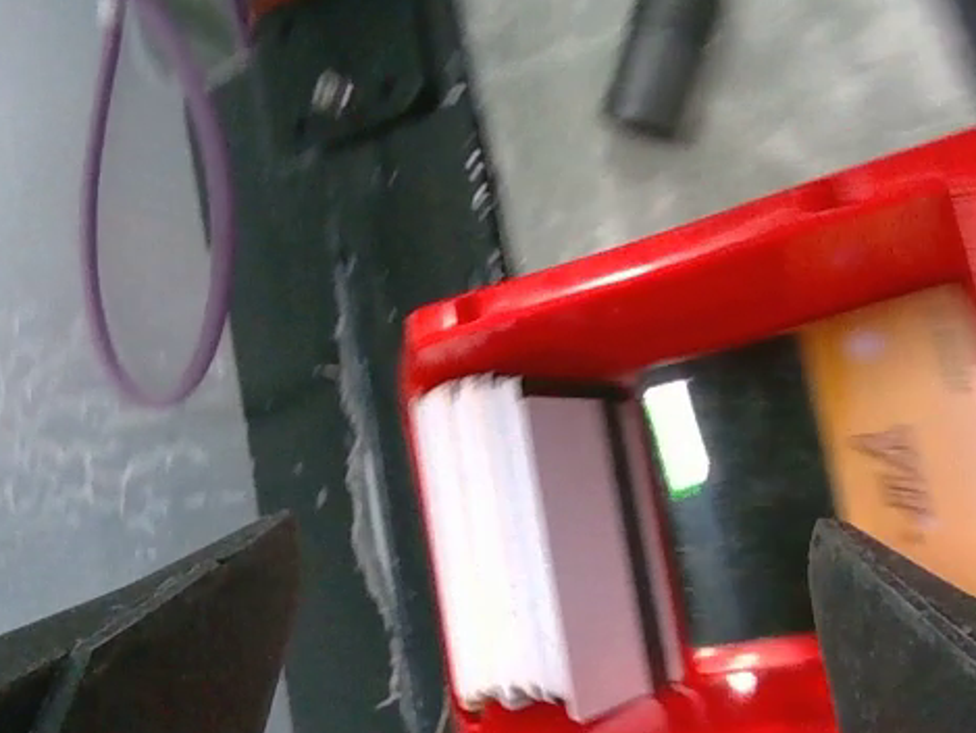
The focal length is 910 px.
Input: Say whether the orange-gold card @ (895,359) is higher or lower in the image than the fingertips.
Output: Higher
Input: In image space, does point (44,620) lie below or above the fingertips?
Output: Below
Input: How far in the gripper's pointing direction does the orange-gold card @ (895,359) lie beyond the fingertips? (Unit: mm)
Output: 94 millimetres
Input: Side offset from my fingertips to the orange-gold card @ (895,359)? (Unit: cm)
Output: Right: 9.2 centimetres
